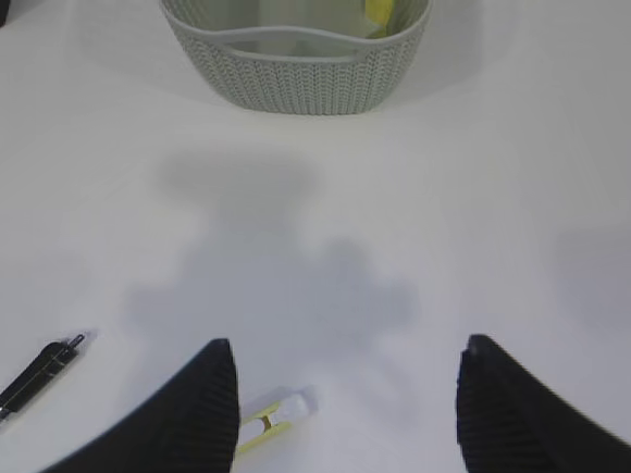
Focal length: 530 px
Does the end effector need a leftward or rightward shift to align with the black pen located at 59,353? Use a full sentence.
The side of the gripper that the black pen located at 59,353 is on is the left.
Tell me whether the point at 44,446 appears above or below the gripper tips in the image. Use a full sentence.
The point at 44,446 appears below the gripper tips in the image.
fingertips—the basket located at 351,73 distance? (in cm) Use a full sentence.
The straight-line distance between the gripper tips and the basket located at 351,73 is 21 centimeters.
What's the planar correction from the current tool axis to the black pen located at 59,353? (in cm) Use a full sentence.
It's 16 centimeters left and 11 centimeters down in the gripper's frame.
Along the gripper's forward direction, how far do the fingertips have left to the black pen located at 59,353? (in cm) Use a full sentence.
The along-axis distance from the fingertips to the black pen located at 59,353 works out to 15 centimeters.
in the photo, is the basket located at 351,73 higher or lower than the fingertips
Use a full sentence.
In the photo, the basket located at 351,73 appears higher than the fingertips.
